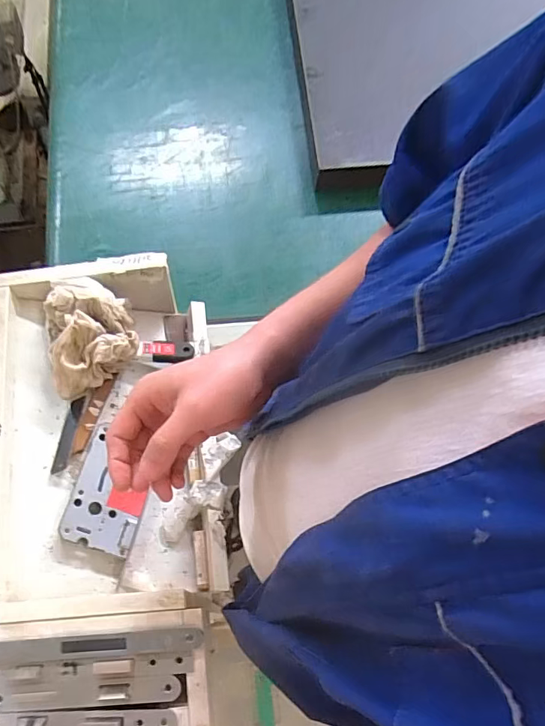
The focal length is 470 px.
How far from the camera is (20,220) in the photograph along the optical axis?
2.048m

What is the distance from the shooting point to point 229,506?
1.748 feet

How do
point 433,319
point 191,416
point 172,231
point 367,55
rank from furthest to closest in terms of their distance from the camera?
point 367,55
point 172,231
point 191,416
point 433,319

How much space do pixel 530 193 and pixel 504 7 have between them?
1844mm

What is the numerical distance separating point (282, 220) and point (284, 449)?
709mm

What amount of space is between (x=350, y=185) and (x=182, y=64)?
1.579 ft

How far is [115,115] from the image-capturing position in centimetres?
108.3

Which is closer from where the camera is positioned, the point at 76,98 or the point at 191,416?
the point at 191,416

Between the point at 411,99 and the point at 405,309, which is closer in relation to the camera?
the point at 405,309

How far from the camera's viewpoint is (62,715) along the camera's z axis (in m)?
0.326

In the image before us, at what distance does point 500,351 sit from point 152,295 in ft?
1.543

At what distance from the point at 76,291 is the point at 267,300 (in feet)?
1.436

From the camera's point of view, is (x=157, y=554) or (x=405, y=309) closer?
(x=405, y=309)

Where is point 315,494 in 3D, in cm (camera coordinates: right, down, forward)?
(2.6, 9.0, 30.7)

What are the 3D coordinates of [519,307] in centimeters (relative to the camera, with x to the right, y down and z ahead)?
(9.6, -1.6, 22.2)

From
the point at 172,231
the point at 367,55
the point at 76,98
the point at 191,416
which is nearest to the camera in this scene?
the point at 191,416

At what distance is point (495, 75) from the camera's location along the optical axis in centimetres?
35.8

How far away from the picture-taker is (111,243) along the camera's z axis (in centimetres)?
94.0

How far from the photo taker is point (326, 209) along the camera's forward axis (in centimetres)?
100.6

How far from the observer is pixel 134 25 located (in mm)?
1250

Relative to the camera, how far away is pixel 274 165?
1066 millimetres

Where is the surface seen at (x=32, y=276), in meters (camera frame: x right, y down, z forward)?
(-0.285, -0.092, 0.560)

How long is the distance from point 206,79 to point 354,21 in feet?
2.062
